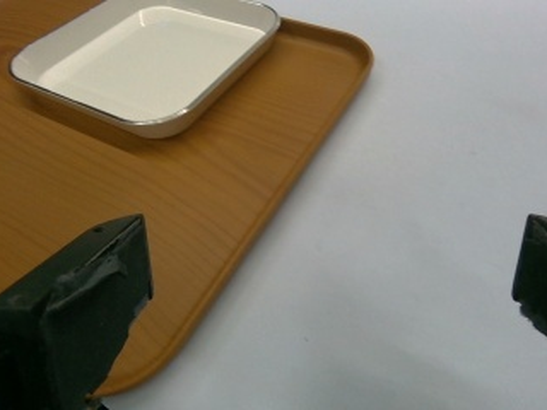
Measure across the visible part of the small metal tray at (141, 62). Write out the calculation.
Real span ~ 16.0 cm
Edge pixels: (11, 69), (247, 69)
Span in pixels = 247 - 11 = 236 px
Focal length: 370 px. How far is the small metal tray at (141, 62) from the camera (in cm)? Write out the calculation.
Depth = focal length * real span / span in pixels = 370 * 16.0 / 236 = 25.1 cm
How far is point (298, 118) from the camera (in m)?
0.234
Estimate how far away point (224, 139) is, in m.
0.227
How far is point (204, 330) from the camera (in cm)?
16.1
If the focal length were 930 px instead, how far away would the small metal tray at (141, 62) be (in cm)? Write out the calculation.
Depth = focal length * real span / span in pixels = 930 * 16.0 / 236 = 63.1 cm
